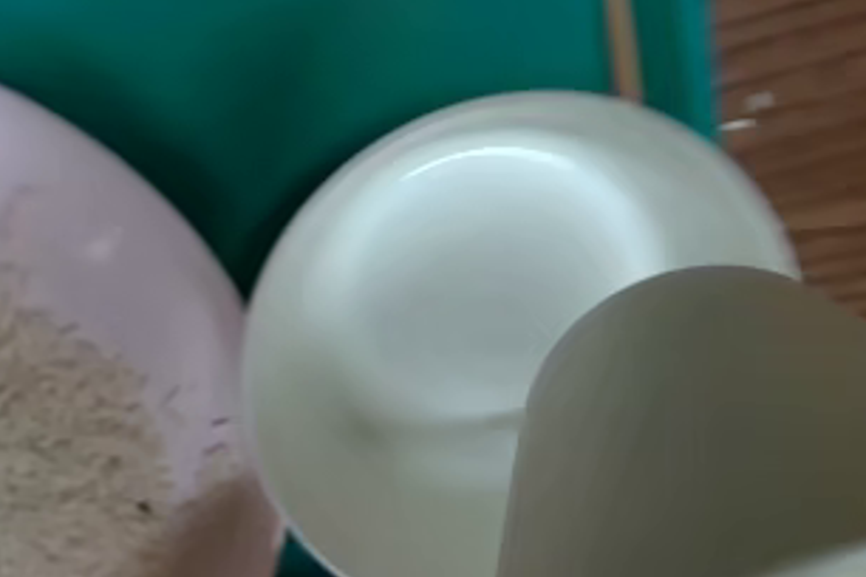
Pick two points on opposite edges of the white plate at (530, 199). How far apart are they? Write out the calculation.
Real span ≈ 11.0 cm
Edges: (294, 524), (658, 117)
Span in the image = √((658 − 294)² + (524 − 117)²) = 546 px
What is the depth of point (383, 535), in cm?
21.0
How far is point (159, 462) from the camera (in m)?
0.23
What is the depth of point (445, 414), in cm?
23.6
